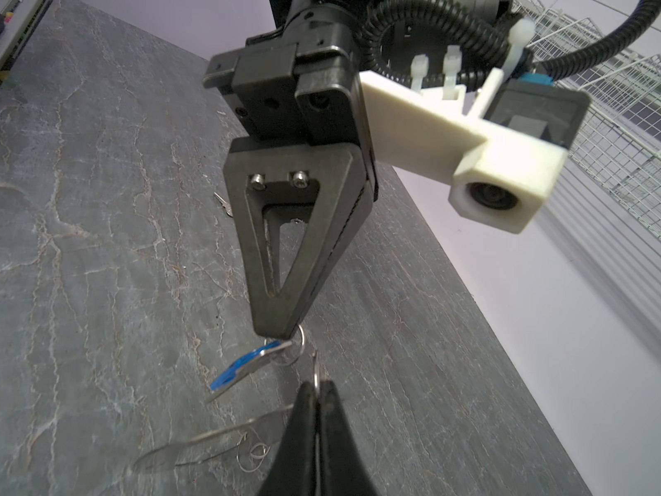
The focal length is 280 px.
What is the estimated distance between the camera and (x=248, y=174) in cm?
12.6

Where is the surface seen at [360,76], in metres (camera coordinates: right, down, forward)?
(0.012, -0.065, 0.112)

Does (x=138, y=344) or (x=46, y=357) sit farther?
(x=138, y=344)

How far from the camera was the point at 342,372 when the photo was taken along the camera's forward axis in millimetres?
298

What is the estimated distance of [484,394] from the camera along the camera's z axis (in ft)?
1.38

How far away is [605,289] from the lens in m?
0.47

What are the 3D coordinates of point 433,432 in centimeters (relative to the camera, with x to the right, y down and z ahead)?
(11.3, 19.3, 32.5)

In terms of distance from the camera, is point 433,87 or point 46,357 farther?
point 46,357

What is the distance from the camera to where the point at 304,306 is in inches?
4.59

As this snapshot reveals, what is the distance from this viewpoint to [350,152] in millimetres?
113

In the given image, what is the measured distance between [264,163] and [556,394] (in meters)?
0.61

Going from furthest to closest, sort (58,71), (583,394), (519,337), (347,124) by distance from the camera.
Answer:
(519,337) → (583,394) → (58,71) → (347,124)

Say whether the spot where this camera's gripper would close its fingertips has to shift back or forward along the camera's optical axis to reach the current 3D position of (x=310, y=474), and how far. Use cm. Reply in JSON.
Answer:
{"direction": "back", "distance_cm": 3.4}

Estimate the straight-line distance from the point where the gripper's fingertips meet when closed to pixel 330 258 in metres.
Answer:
0.05

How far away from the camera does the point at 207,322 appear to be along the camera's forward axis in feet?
0.80

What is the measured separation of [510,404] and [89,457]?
20.01 inches

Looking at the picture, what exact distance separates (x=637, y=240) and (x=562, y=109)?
1.712 feet

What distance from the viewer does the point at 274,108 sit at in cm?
11.3

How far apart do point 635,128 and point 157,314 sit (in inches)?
27.09

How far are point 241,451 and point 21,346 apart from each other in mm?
160

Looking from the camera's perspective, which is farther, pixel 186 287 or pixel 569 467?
pixel 569 467

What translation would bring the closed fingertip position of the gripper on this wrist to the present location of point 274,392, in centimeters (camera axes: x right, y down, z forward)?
(-4.3, 7.1, 15.1)

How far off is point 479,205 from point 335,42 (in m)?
0.08

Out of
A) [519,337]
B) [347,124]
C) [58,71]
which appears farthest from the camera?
[519,337]

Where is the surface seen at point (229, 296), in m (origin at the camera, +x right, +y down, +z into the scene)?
(-0.100, 0.045, 0.272)

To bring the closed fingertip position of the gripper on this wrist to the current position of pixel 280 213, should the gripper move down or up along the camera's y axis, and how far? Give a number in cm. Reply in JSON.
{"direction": "up", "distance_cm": 6.5}

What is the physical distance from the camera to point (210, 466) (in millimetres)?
192
